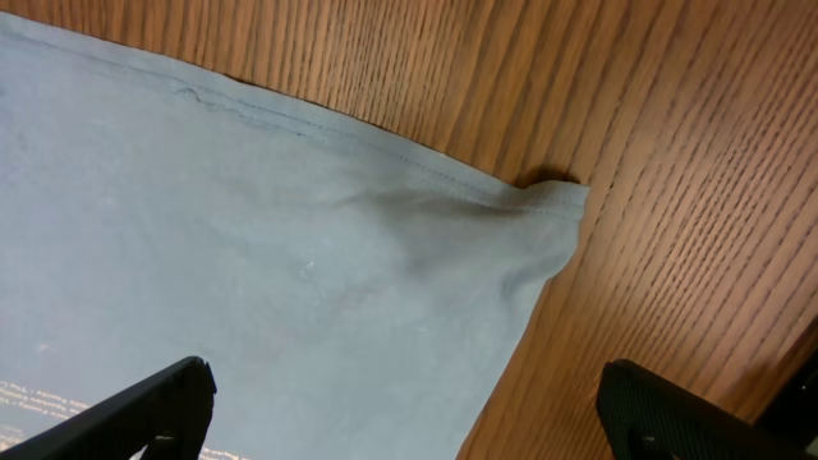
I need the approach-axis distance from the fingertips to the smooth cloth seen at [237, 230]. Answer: 0.127 meters.
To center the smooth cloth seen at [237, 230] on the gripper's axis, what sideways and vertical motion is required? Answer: Left: 0.090 meters; down: 0.021 meters.
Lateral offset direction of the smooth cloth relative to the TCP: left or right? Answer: Left.
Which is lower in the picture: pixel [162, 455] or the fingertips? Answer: Pixel [162, 455].
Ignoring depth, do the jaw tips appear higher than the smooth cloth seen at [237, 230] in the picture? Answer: No.
